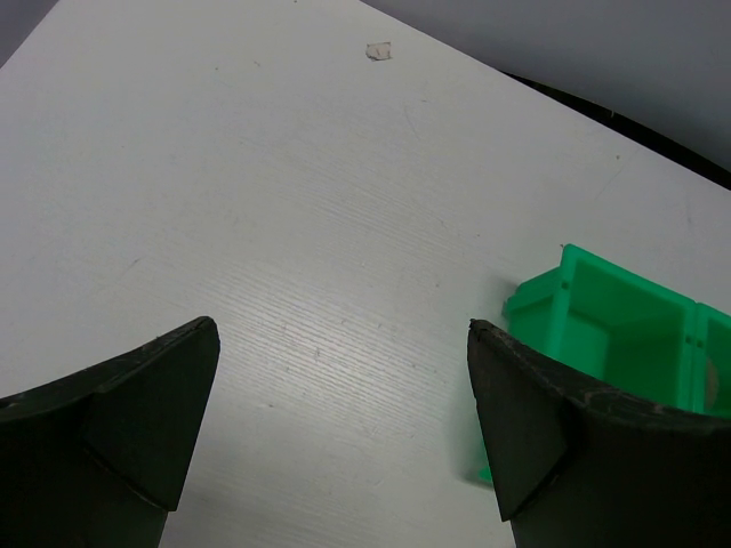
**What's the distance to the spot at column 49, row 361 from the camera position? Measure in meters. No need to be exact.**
~0.30 meters

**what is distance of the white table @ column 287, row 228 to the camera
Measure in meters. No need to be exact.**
~0.37 meters

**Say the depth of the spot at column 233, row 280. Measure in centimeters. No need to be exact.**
~35 centimeters

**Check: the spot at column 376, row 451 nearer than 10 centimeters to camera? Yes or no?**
No

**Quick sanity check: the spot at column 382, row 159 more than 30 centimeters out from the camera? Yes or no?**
Yes

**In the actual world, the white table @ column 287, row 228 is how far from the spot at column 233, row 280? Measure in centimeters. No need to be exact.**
~6 centimeters

